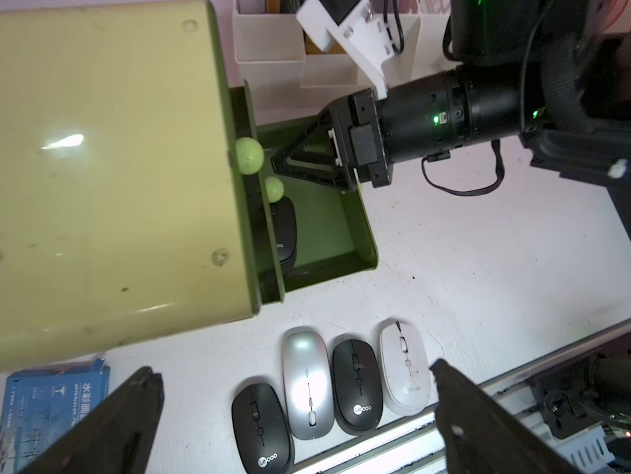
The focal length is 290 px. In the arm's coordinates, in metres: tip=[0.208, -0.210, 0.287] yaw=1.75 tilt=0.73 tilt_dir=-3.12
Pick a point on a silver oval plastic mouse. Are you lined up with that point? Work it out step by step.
Silver oval plastic mouse: at (305, 365)
Going straight down, the gripper lands at: (263, 323)
Offset right in the image: about 0.050 m
Offset up in the image: about -0.044 m
Image right, in the arm's axes = (cos(yaw), sin(yaw)) = (cos(1.75), sin(1.75)) = (-0.178, 0.984)
Image up, in the arm's axes = (-sin(yaw), cos(yaw)) = (-0.984, -0.178)
Move = offset right * image right + offset up * image up = 0.050 * (-0.178, 0.984) + (-0.044) * (-0.984, -0.178) = (0.034, 0.057) m
Target = tip + move = (0.208, -0.210) + (0.034, 0.057) = (0.242, -0.153) m
Length of the move = sqrt(0.034^2 + 0.057^2) = 0.066 m
Lined up (within 0.02 m)? 0.066 >= 0.02, so no
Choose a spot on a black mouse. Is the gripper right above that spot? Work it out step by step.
Black mouse: at (263, 434)
Going straight down, the gripper lands at: (263, 323)
Offset right in the image: about 0.001 m
Offset up in the image: about -0.107 m
Image right, in the arm's axes = (cos(yaw), sin(yaw)) = (cos(1.75), sin(1.75)) = (-0.178, 0.984)
Image up, in the arm's axes = (-sin(yaw), cos(yaw)) = (-0.984, -0.178)
Move = offset right * image right + offset up * image up = 0.001 * (-0.178, 0.984) + (-0.107) * (-0.984, -0.178) = (0.105, 0.020) m
Target = tip + move = (0.208, -0.210) + (0.105, 0.020) = (0.313, -0.190) m
Length of the move = sqrt(0.105^2 + 0.020^2) = 0.107 m
Lined up (within 0.02 m)? 0.107 >= 0.02, so no
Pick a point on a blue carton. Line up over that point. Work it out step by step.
Blue carton: at (52, 395)
Going straight down, the gripper lands at: (263, 323)
Offset right in the image: about -0.227 m
Offset up in the image: about -0.066 m
Image right, in the arm's axes = (cos(yaw), sin(yaw)) = (cos(1.75), sin(1.75)) = (-0.178, 0.984)
Image up, in the arm's axes = (-sin(yaw), cos(yaw)) = (-0.984, -0.178)
Move = offset right * image right + offset up * image up = -0.227 * (-0.178, 0.984) + (-0.066) * (-0.984, -0.178) = (0.105, -0.212) m
Target = tip + move = (0.208, -0.210) + (0.105, -0.212) = (0.313, -0.422) m
Length of the move = sqrt(0.105^2 + (-0.212)^2) = 0.237 m
Lined up before the move (within 0.02 m)? 0.237 >= 0.02, so no
